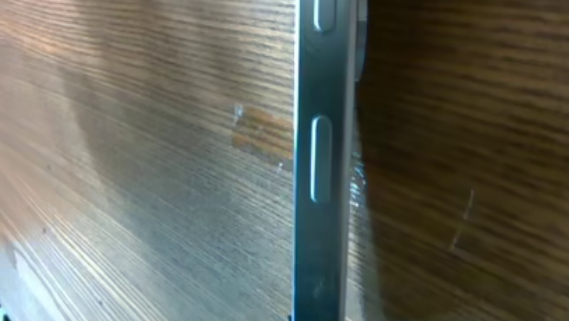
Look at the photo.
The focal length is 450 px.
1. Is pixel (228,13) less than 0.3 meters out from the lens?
yes
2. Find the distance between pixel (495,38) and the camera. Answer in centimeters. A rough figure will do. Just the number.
9
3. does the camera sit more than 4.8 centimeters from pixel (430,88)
yes
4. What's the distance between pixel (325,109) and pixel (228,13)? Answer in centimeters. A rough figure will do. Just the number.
11
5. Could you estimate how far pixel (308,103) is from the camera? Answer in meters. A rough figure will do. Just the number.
0.06
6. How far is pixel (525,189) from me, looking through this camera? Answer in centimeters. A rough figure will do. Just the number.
10
